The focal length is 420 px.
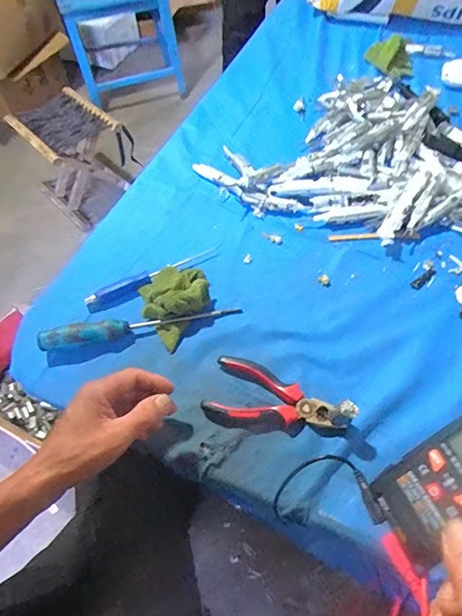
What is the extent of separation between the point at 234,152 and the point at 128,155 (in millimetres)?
892

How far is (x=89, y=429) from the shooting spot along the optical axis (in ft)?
1.249

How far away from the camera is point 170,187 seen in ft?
2.226

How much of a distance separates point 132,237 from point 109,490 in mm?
343

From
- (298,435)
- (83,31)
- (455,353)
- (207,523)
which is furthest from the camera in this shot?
(83,31)

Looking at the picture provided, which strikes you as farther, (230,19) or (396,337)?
(230,19)

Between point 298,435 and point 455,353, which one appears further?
point 455,353

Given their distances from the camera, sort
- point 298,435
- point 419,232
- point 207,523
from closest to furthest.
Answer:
1. point 298,435
2. point 419,232
3. point 207,523

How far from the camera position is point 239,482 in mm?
440

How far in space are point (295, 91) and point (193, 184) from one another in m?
0.310

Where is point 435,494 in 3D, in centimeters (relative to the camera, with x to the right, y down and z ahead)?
(12.8, 11.7, 26.2)

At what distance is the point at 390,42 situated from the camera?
0.839 m

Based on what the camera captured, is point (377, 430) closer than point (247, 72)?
Yes

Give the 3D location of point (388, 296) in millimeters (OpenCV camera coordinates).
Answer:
(207, -16, 550)

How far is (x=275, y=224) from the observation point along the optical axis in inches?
24.85

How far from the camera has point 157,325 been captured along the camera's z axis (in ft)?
1.750

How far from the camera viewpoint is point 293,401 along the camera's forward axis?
46.2 cm

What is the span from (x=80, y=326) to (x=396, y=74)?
2.530ft

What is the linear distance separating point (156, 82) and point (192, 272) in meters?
1.845

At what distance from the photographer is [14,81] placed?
190.9 centimetres

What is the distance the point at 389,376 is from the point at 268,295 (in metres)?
0.183

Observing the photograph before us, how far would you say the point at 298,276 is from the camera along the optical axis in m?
0.574

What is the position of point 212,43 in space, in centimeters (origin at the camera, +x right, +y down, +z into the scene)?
(-11.1, -156.5, 247.0)
